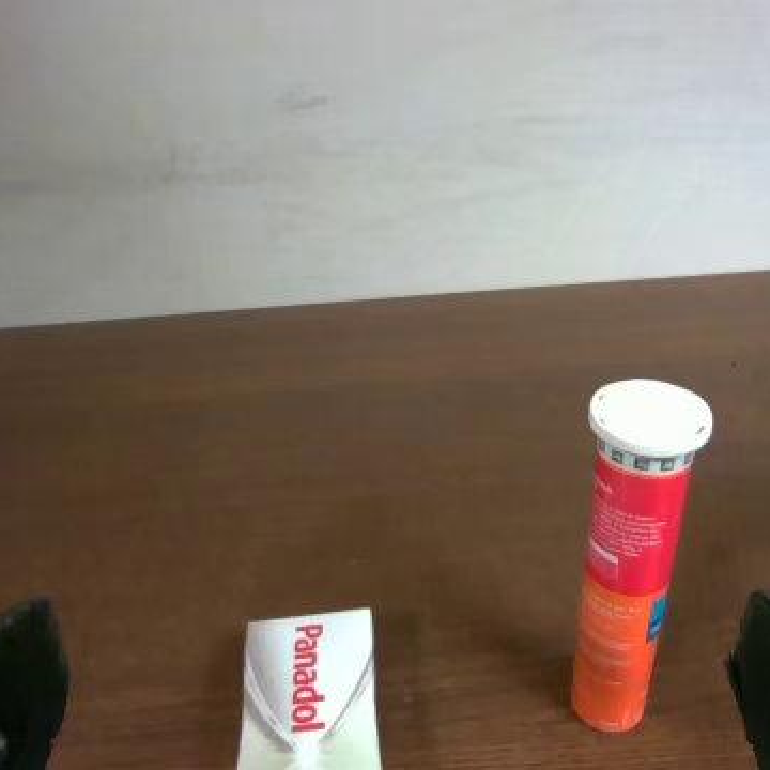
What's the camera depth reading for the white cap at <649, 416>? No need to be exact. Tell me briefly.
Roughly 20 cm from the viewpoint.
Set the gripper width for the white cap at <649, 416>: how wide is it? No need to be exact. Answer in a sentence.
I'd put it at 3 cm.
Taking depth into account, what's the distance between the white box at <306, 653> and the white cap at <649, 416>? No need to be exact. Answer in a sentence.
It comes to 15 cm.
